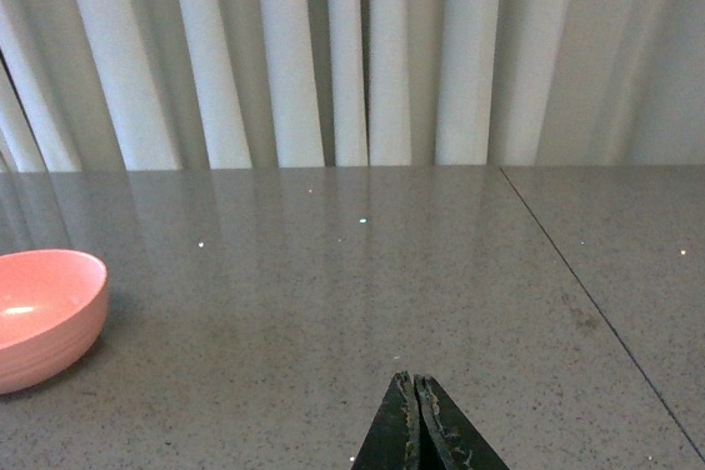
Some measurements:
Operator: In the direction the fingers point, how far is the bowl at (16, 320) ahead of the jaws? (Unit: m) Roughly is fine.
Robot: It's 0.24 m.
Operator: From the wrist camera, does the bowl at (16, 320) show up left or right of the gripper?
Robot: Left.
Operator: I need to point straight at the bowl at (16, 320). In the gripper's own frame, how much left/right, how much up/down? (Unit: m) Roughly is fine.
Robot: It's 0.27 m left and 0.15 m down.
